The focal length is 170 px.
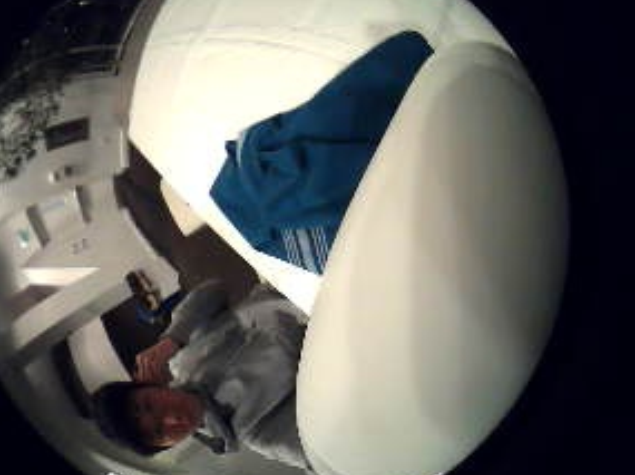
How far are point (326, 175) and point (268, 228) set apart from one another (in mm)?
128

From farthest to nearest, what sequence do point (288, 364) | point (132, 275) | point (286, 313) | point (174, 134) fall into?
point (132, 275)
point (286, 313)
point (288, 364)
point (174, 134)

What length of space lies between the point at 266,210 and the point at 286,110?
5.80 inches

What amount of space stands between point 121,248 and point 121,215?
80.2 centimetres

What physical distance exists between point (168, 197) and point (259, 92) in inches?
42.82

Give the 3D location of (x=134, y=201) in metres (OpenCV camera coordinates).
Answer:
(-2.454, -0.471, 1.456)

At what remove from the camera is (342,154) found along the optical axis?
181 mm

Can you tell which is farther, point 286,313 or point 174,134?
point 286,313

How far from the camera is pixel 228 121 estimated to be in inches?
8.99

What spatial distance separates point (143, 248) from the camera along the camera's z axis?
6.211ft

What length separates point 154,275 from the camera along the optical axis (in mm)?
1789

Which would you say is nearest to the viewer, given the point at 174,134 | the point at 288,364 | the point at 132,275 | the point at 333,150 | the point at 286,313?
the point at 333,150

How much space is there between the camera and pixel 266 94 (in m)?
0.20

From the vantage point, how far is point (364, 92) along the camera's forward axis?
148mm

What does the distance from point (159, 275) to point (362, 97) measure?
3005 millimetres

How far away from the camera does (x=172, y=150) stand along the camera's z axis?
29.2 cm

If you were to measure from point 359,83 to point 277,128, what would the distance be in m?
0.12

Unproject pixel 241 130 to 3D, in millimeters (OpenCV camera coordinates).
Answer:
(-115, -175, 228)

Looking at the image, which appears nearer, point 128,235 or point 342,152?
point 342,152

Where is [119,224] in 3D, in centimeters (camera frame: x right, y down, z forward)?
(-347.0, -18.2, 173.6)

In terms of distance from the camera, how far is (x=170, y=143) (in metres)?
0.28

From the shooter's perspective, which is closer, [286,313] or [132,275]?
[286,313]

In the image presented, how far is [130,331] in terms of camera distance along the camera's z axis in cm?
196.0
